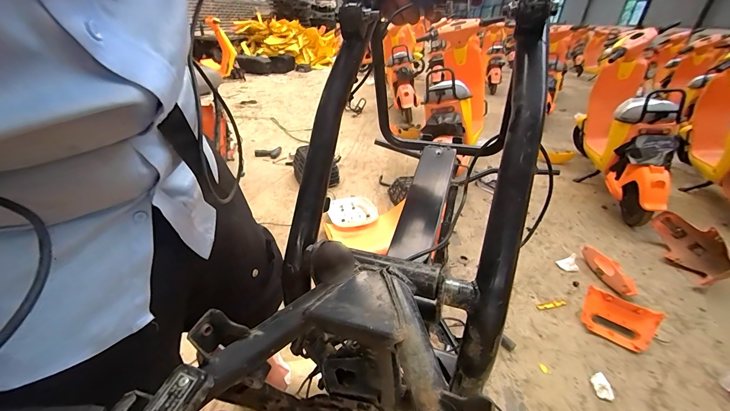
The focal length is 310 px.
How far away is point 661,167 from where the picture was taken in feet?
5.65

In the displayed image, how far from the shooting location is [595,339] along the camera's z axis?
122.9cm

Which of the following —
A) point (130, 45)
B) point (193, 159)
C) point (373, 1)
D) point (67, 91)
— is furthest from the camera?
point (373, 1)

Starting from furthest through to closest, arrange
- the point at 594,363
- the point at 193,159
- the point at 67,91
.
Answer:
the point at 594,363
the point at 193,159
the point at 67,91

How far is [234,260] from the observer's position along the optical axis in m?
0.53

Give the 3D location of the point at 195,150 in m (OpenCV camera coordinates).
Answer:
(-0.175, -0.057, 0.322)

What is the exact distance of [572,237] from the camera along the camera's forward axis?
6.037 feet

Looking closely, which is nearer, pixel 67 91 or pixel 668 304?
pixel 67 91

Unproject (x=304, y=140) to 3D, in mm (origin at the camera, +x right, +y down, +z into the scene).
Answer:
(-542, -579, 2800)

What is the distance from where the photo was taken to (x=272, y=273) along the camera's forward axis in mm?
657

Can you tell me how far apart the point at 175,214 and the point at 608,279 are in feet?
5.95

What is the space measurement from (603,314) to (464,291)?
4.790 ft

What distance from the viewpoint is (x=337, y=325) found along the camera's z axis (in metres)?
0.24

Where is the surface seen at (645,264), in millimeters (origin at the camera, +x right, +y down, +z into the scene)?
(1486, 312, 1654)

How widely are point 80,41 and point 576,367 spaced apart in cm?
148.6

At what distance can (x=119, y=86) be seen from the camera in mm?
197

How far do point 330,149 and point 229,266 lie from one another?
0.29m

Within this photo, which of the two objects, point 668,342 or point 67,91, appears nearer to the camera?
point 67,91

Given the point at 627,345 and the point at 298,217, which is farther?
the point at 627,345

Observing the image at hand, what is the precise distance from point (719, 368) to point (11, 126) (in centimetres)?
186.8

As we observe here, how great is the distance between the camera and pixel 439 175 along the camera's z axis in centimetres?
54.8

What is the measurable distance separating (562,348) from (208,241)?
133.2cm

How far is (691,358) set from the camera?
1.20 m
